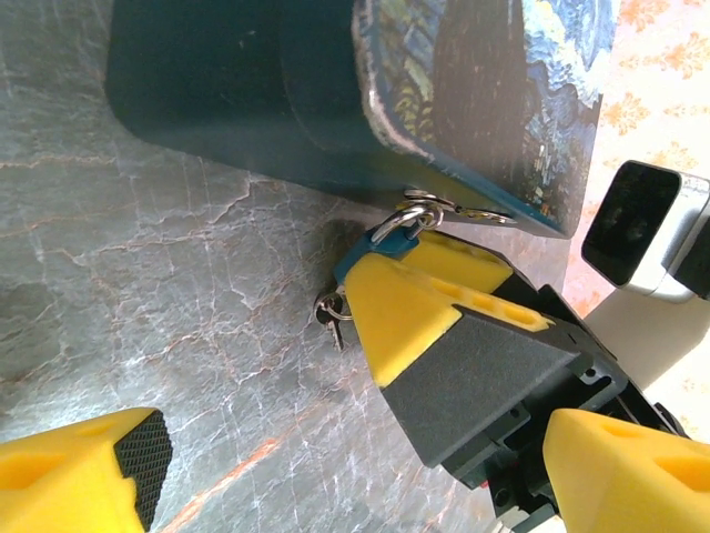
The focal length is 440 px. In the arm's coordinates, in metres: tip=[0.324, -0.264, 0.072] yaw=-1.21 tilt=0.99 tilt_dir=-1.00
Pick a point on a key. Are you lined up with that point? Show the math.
Key: at (331, 300)
Spot straight below the gripper: (186, 358)
Offset right in the image ~ 0.066 m
Offset up in the image ~ -0.001 m
Image right, in the arm's axes = (cos(yaw), sin(yaw)) = (cos(-1.21), sin(-1.21)) = (0.353, -0.936)
Image up, in the arm's axes = (-sin(yaw), cos(yaw)) = (0.936, 0.353)
Move = offset right * image right + offset up * image up = 0.066 * (0.353, -0.936) + (-0.001) * (0.936, 0.353) = (0.022, -0.062) m
Goal = tip + move = (0.324, -0.264) + (0.022, -0.062) = (0.346, -0.326) m
Length of the move = sqrt(0.022**2 + (-0.062)**2) = 0.066 m
Lined up (within 0.02 m)? 0.066 >= 0.02, so no
